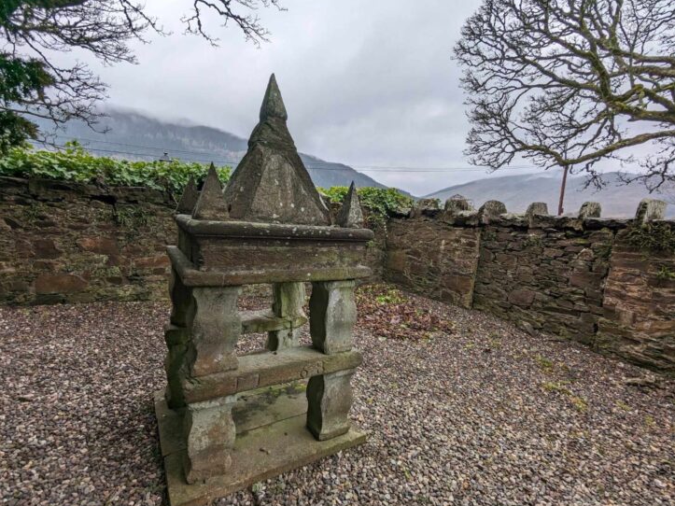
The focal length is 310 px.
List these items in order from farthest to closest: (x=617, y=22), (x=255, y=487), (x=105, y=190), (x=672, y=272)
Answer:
(x=617, y=22) → (x=105, y=190) → (x=672, y=272) → (x=255, y=487)

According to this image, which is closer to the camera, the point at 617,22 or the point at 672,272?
the point at 672,272

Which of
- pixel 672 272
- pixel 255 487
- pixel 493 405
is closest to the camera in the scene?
pixel 255 487

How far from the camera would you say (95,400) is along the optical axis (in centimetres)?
297

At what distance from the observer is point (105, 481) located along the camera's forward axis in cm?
206

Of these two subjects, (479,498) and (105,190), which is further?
(105,190)

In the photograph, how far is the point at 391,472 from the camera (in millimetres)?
2409

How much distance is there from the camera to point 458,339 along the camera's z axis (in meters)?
5.64

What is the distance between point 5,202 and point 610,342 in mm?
10122

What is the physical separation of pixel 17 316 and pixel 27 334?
90 cm

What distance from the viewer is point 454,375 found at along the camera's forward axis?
4.31m

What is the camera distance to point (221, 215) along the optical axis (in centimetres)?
202

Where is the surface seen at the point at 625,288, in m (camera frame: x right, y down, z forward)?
(4.56, 0.56, 4.97)

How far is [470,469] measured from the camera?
8.40 feet

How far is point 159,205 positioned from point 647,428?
7.92m

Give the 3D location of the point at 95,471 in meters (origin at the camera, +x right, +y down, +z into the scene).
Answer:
(-1.68, 1.52, 2.13)

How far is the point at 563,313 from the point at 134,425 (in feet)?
22.2

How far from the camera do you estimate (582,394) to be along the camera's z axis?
4.07m

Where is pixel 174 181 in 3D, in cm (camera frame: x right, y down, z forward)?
(-323, -141, 614)

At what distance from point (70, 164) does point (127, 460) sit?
17.7 feet

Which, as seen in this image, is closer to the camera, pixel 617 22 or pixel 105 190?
pixel 105 190

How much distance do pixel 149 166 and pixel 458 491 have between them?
6.82m

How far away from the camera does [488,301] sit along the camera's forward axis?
7115 mm
